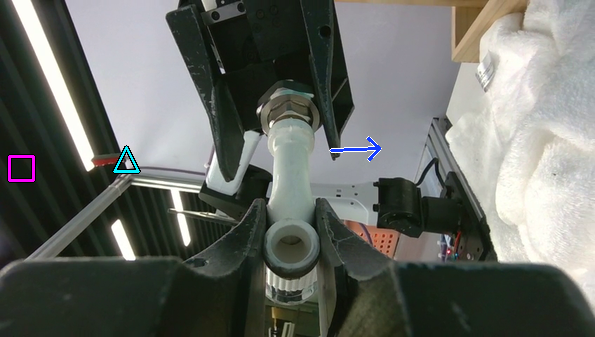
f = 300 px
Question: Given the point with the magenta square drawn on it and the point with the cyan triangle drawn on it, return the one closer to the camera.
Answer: the point with the cyan triangle drawn on it

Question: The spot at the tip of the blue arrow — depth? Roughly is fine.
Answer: roughly 32 in

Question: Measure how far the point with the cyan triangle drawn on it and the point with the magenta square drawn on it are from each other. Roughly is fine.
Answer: roughly 57 in

